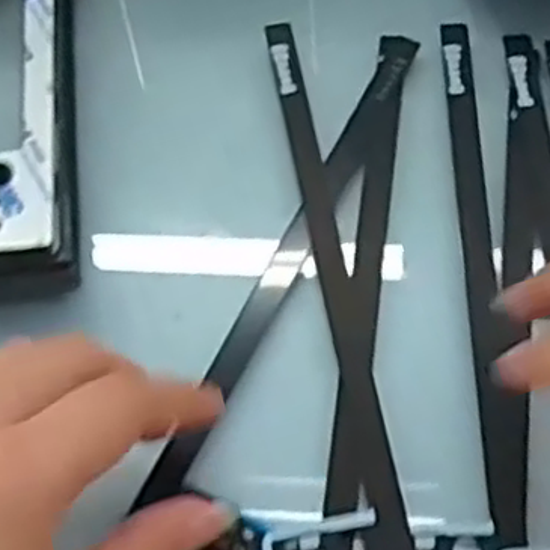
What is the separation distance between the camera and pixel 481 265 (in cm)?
33.9

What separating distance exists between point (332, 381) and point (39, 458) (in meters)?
0.13

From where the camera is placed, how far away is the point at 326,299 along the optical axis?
13.29 inches

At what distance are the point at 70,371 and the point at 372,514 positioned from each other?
10.8 cm

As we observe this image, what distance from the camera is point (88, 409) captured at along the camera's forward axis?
0.24 meters

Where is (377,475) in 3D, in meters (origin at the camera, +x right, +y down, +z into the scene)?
(0.032, 0.063, 0.313)

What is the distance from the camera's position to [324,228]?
0.35 m

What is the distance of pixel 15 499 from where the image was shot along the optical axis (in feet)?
0.69

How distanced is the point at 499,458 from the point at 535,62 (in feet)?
0.49

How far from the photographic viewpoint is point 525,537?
0.994 feet

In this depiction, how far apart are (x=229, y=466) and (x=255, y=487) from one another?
0.42 inches

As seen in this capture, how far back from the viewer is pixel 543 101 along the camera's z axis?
36.3 cm

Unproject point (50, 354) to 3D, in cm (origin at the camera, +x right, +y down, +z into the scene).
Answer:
(-6.0, 2.1, 26.1)

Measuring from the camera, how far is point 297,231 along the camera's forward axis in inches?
13.97

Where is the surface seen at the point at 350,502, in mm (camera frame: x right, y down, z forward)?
(24, 71, 310)

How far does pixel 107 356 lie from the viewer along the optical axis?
26.7cm

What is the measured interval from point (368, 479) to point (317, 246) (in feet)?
0.27

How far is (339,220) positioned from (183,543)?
0.13 m
